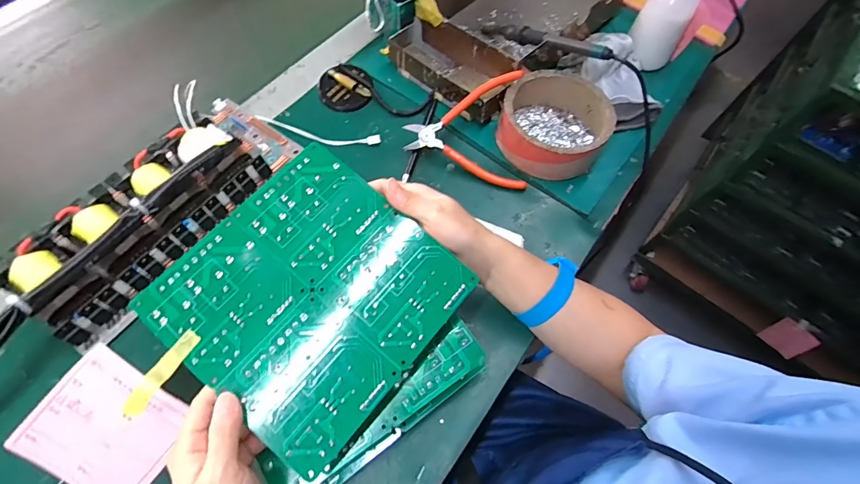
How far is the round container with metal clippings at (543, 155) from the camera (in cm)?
48.7
